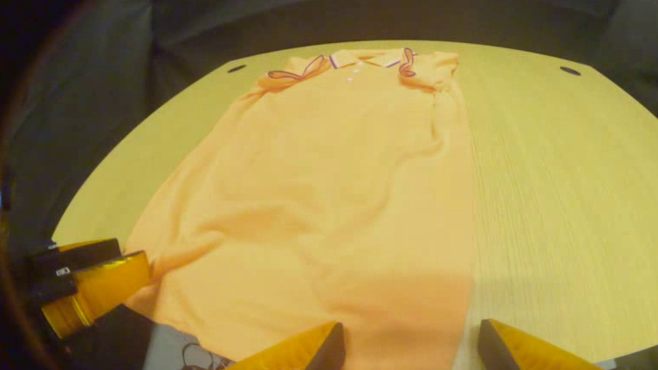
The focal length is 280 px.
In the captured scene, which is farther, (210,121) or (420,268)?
(210,121)

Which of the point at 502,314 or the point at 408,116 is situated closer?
the point at 502,314

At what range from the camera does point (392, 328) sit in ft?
0.433

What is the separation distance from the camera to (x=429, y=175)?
216mm

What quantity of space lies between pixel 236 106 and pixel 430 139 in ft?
0.973

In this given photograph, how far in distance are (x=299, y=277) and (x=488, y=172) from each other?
180 millimetres

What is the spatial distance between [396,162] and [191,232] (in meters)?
0.195

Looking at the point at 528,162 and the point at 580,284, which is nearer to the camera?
the point at 580,284

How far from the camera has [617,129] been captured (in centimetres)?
21.9

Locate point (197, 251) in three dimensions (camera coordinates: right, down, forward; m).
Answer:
(-0.113, 0.056, 0.204)

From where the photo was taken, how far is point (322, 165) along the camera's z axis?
10.03 inches

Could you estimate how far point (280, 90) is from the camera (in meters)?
0.422

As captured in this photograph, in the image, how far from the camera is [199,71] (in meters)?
0.857

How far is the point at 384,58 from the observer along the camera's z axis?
18.80 inches

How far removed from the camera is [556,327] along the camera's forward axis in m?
0.099

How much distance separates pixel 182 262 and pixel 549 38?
88.1 centimetres

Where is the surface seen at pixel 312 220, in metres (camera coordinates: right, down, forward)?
(-0.013, 0.030, 0.205)

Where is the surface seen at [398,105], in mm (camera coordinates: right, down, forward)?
(80, -113, 321)

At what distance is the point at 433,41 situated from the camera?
0.597m

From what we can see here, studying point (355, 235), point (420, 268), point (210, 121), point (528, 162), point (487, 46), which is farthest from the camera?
point (487, 46)

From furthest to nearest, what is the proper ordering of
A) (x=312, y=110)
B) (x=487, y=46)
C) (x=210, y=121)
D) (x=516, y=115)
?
(x=487, y=46)
(x=210, y=121)
(x=312, y=110)
(x=516, y=115)

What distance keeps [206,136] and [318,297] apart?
1.031ft
